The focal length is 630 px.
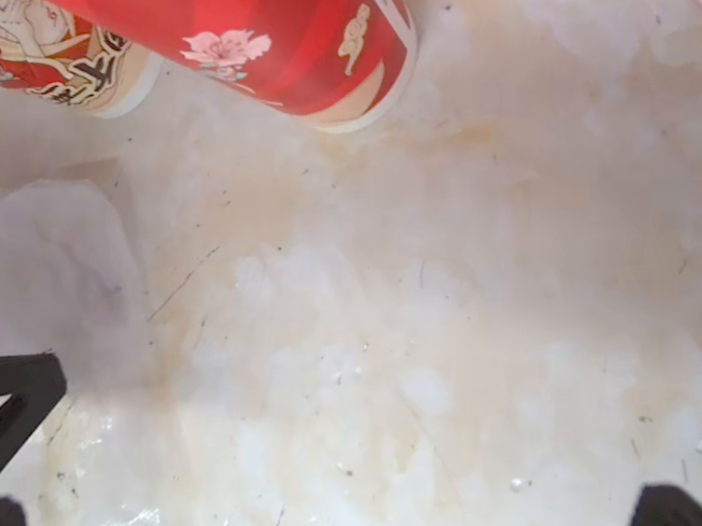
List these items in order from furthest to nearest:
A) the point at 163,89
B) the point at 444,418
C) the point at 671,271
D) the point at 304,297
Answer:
the point at 163,89 → the point at 304,297 → the point at 444,418 → the point at 671,271

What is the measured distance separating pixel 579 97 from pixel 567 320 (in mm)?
69

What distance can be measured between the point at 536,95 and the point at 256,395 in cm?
14.8

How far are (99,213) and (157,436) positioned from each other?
0.337 feet

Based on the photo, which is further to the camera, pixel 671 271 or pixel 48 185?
pixel 48 185

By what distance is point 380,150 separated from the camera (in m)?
0.24

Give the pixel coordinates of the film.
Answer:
(46, 242)

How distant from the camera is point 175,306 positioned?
271 mm

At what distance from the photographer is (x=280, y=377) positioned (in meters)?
0.25

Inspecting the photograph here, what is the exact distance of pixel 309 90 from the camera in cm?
19.9

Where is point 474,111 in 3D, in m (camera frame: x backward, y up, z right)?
(-0.225, 0.052, 0.045)

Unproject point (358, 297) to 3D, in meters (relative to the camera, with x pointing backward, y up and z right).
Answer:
(-0.236, -0.011, 0.003)

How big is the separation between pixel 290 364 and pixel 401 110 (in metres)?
0.10

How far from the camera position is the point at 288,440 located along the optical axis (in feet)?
0.80

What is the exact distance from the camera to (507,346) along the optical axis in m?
0.21

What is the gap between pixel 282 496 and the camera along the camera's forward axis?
241 mm

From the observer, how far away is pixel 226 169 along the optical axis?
0.879 ft

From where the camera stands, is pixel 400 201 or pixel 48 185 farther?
pixel 48 185
